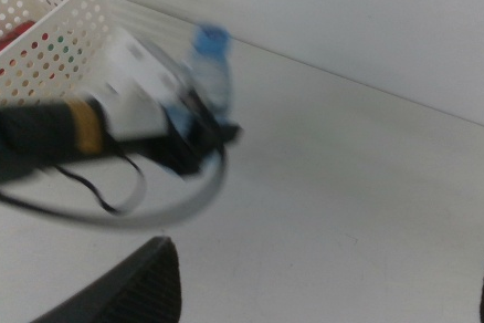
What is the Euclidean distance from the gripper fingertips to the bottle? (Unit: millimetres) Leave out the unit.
360
